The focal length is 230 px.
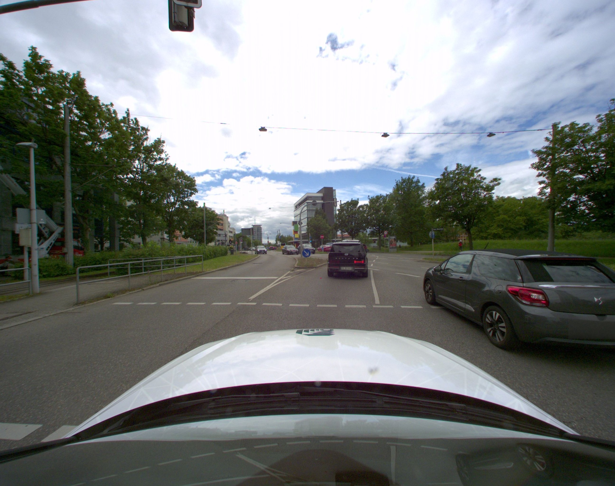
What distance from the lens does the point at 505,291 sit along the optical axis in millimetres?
3351

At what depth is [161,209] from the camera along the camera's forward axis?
25300 millimetres

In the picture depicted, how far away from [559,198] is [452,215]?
755cm

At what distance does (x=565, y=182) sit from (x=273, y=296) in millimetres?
22472

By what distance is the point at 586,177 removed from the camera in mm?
15760

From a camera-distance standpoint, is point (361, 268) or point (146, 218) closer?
point (361, 268)

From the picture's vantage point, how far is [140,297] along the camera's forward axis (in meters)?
7.42

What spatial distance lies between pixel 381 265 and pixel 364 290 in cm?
969

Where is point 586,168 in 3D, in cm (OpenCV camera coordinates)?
(1827, -479, 1531)

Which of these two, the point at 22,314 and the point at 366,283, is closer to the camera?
the point at 22,314

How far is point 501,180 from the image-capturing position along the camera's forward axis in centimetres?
2251

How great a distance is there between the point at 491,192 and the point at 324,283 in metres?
24.2

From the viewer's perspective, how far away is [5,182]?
13815 mm

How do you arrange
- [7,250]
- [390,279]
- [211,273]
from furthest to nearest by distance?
[7,250], [211,273], [390,279]

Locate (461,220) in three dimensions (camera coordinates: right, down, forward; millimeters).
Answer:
(16566, -2343, 25512)

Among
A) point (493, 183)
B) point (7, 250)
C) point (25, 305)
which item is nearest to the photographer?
point (25, 305)

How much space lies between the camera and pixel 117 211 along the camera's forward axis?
19.9 m

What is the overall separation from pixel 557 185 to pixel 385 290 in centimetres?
1816

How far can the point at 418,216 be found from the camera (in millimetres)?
39070

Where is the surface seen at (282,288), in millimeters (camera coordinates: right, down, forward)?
(-1060, 1703, 8406)

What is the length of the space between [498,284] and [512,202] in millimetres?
72146

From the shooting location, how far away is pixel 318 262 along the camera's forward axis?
62.1 feet

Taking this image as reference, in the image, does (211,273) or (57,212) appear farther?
(57,212)
